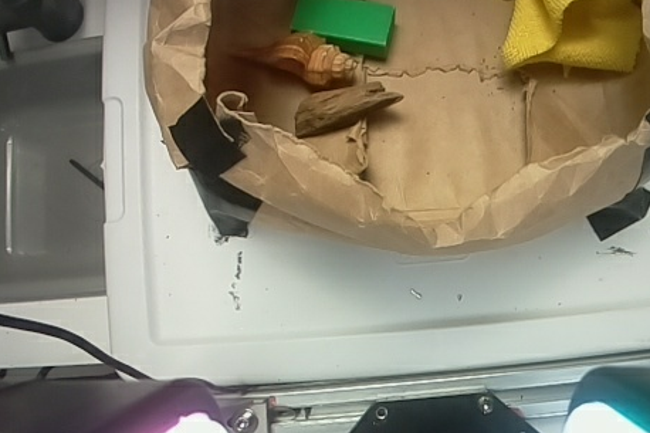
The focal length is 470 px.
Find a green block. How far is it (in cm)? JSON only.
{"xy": [359, 26], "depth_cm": 29.0}
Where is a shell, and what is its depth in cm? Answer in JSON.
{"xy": [303, 54], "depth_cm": 27.5}
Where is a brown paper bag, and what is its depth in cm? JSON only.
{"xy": [488, 158], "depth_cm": 29.8}
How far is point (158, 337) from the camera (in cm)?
29.4
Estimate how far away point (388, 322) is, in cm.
29.1
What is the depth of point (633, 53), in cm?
28.3
